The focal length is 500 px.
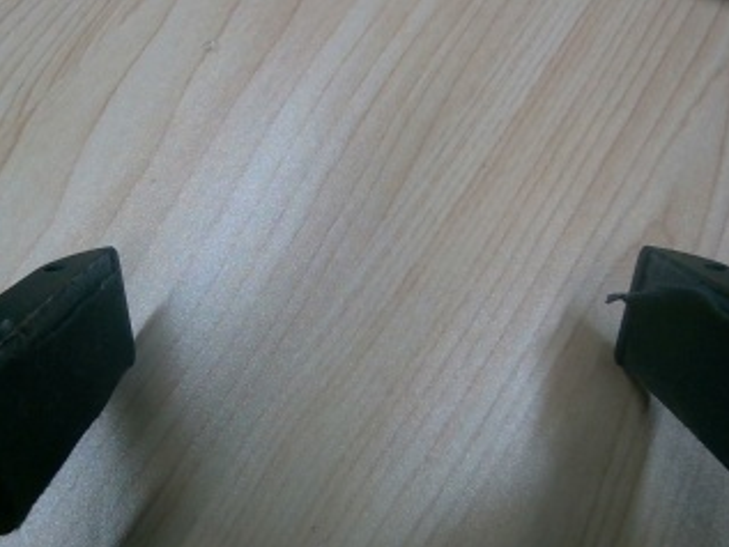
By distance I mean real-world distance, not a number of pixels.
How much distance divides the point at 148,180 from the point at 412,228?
0.196 feet

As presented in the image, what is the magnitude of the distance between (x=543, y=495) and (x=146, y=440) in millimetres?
72

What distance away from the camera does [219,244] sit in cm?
10.4

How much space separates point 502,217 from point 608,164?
0.097 ft

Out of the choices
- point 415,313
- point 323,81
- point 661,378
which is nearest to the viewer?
point 661,378

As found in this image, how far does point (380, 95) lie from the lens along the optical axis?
121 millimetres

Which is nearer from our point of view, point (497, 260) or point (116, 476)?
point (116, 476)

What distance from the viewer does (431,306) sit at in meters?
0.10

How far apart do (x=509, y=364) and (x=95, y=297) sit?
7.4cm

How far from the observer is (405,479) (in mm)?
90

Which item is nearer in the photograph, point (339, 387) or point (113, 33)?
point (339, 387)

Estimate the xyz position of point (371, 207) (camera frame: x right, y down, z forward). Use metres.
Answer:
(0.001, -0.014, 0.110)

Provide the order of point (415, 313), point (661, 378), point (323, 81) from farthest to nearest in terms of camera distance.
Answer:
point (323, 81) > point (415, 313) > point (661, 378)

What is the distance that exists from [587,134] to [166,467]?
115mm

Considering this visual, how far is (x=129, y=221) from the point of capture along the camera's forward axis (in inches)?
4.14

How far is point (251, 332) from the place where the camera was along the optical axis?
98 mm

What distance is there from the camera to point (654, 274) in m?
0.08

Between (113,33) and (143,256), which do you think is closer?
(143,256)

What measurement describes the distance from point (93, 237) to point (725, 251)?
0.14 m

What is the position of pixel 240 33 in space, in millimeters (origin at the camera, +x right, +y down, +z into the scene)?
(-32, -62, 127)

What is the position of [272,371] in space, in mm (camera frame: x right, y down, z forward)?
(-18, 19, 95)

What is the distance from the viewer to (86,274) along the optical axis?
0.235ft

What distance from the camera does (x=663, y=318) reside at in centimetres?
7.9
